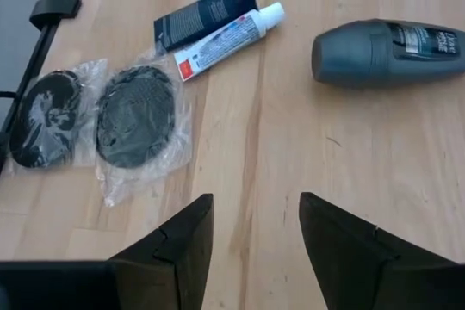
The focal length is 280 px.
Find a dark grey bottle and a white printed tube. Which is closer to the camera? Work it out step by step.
Dark grey bottle: pixel (375, 52), depth ≈ 18.0 cm
White printed tube: pixel (243, 31), depth ≈ 23.1 cm
Depths: 18.0 < 23.1
Closer: dark grey bottle
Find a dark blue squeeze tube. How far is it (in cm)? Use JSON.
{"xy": [182, 27], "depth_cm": 25.2}
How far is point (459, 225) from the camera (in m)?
0.170
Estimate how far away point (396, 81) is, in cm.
19.0
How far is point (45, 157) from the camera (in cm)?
23.5
